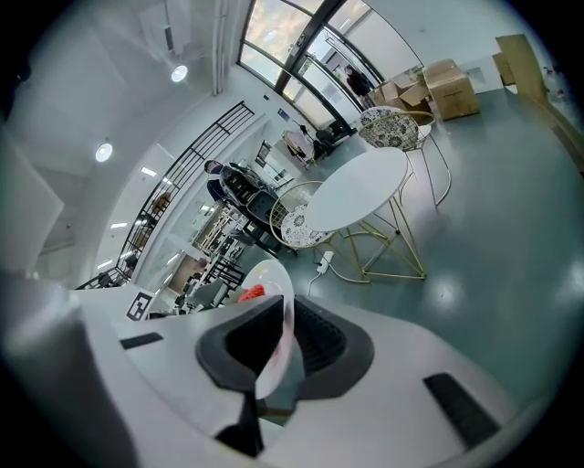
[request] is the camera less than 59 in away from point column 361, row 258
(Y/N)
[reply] Y.
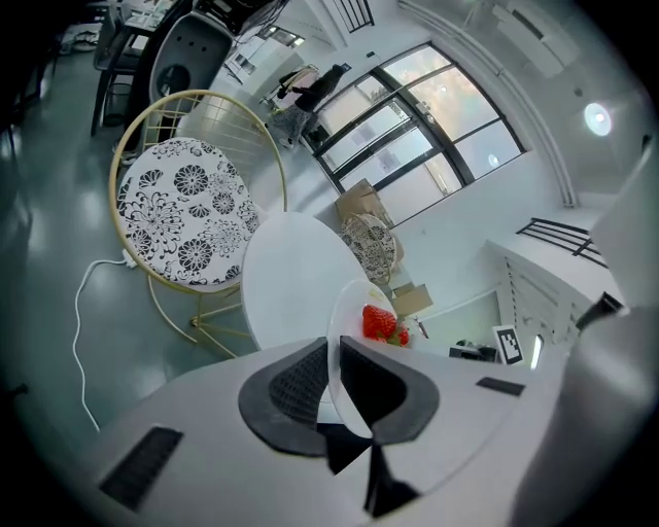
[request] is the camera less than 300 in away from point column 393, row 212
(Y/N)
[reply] Y.
